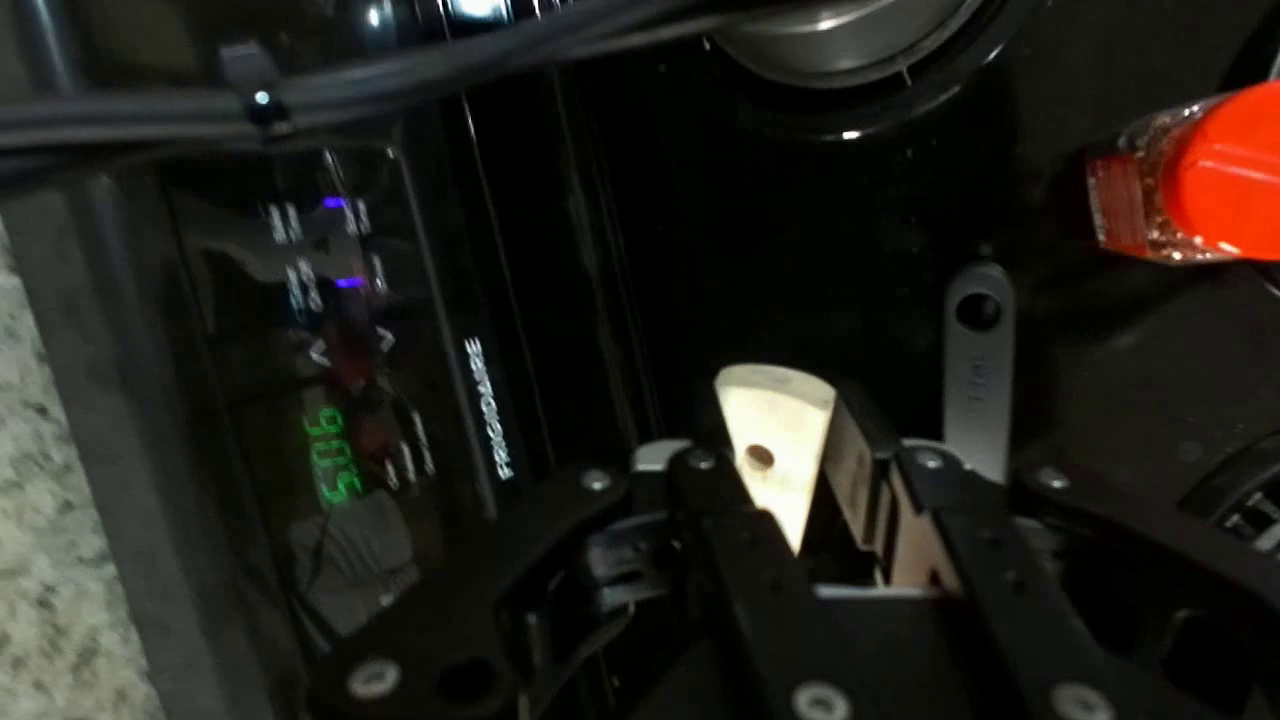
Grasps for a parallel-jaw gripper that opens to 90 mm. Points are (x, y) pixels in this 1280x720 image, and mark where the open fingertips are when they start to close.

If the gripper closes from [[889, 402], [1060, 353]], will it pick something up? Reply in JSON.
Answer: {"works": true}

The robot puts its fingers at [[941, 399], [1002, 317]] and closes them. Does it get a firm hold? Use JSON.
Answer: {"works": false, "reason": "too_narrow"}

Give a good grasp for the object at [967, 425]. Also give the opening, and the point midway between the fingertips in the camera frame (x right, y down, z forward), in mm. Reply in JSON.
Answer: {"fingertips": [[911, 356], [1033, 359]], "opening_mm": 51, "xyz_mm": [150, -2, 337]}

